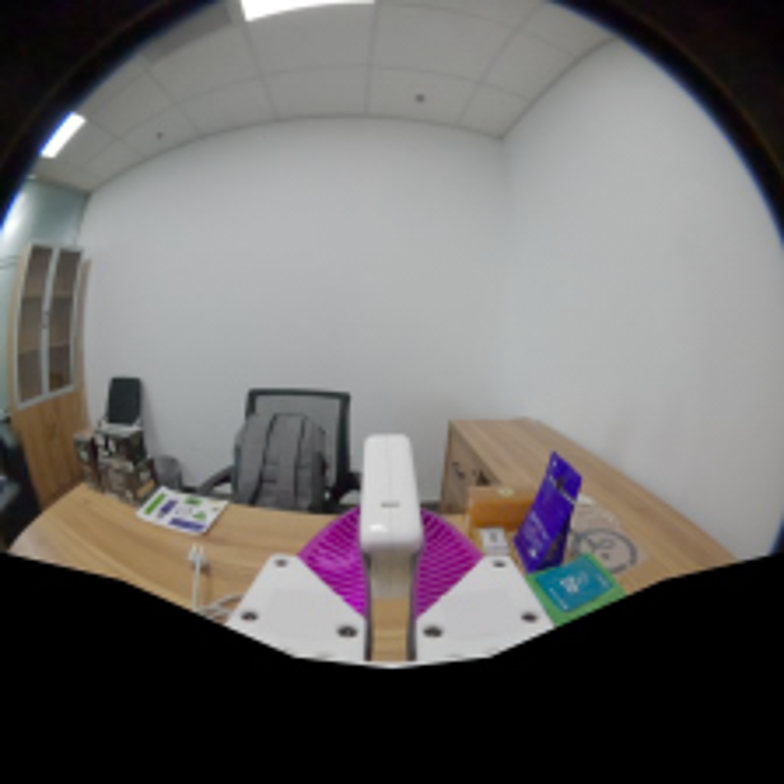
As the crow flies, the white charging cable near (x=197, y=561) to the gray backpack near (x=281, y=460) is 61.7 centimetres.
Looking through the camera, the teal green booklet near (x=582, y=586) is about 32.3 centimetres away.
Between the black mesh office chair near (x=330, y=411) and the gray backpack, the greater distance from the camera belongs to the black mesh office chair.
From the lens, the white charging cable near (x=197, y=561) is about 32.9 centimetres away.
